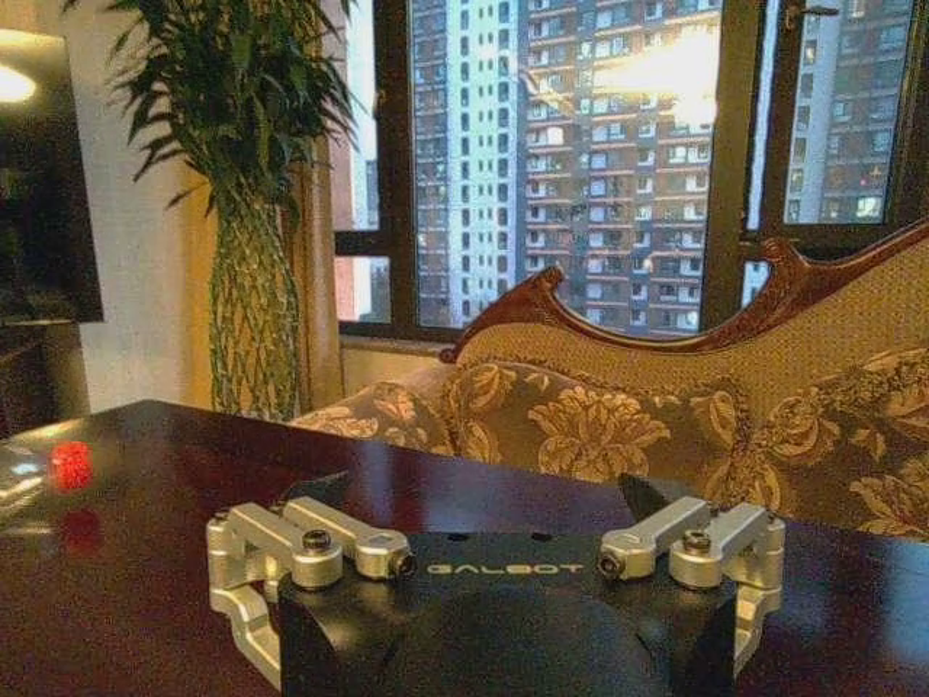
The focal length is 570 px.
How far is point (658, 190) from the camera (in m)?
1.862
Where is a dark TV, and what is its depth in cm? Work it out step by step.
Position in the image: (50, 283)
Edges: (51, 37), (51, 321)
Size in pixels = 321 - 37 = 284 px
True size ≈ 80.9 cm
Depth = focal length * true size / size in pixels = 570 * 80.9 / 284 = 162.4 cm
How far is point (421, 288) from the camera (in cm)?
228.8
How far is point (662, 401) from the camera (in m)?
1.185
